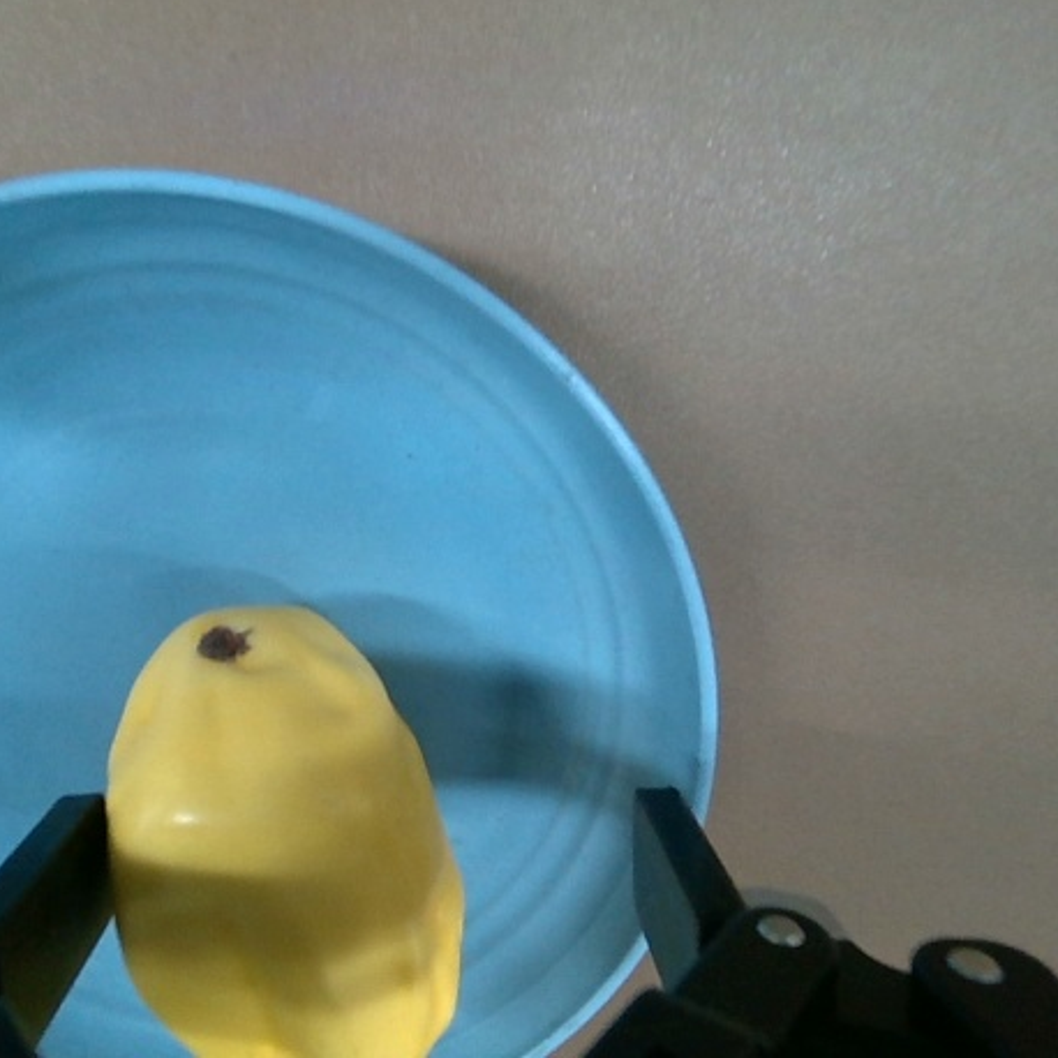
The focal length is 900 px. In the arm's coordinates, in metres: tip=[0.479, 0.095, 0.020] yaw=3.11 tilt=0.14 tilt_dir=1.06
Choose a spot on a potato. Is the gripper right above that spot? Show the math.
Potato: at (280, 837)
Where the gripper would land: (376, 832)
Error right in the picture ≈ -0.010 m
Error up in the picture ≈ 0.019 m
Picture right, in the arm's axes = (cos(yaw), sin(yaw)) = (cos(3.11), sin(3.11)) = (-1.000, 0.032)
Picture up, in the arm's axes = (-sin(yaw), cos(yaw)) = (-0.032, -1.000)
Move = error right × picture right + error up × picture up = -0.010 × (-1.000, 0.032) + 0.019 × (-0.032, -1.000) = (0.009, -0.019) m
New position = tip + move = (0.479, 0.095) + (0.009, -0.019) = (0.488, 0.076) m
Length of the move = √(0.009² + (-0.019)²) = 0.021 m
Lined up (within 0.02 m)? 0.021 ≥ 0.02, so no
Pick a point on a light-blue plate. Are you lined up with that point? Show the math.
Light-blue plate: at (155, 412)
Where the gripper would land: (376, 832)
Error right in the picture ≈ -0.041 m
Error up in the picture ≈ 0.075 m
Picture right, in the arm's axes = (cos(yaw), sin(yaw)) = (cos(3.11), sin(3.11)) = (-1.000, 0.032)
Picture up, in the arm's axes = (-sin(yaw), cos(yaw)) = (-0.032, -1.000)
Move = error right × picture right + error up × picture up = -0.041 × (-1.000, 0.032) + 0.075 × (-0.032, -1.000) = (0.039, -0.076) m
New position = tip + move = (0.479, 0.095) + (0.039, -0.076) = (0.518, 0.019) m
Length of the move = √(0.039² + (-0.076)²) = 0.085 m
Lined up (within 0.02 m)? 0.085 ≥ 0.02, so no
